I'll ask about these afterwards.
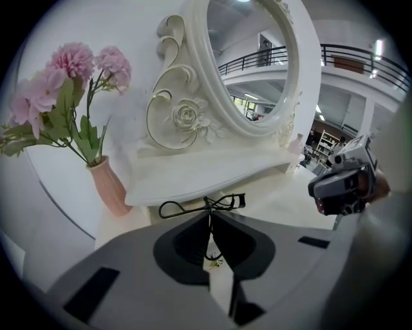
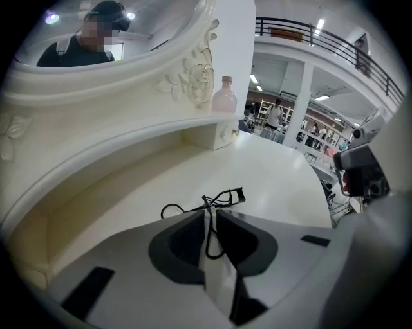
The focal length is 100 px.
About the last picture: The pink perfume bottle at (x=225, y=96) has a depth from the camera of 245 mm.
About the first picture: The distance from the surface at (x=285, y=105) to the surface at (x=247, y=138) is 268 mm.
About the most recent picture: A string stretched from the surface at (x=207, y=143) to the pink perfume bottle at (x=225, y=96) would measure 154 mm.
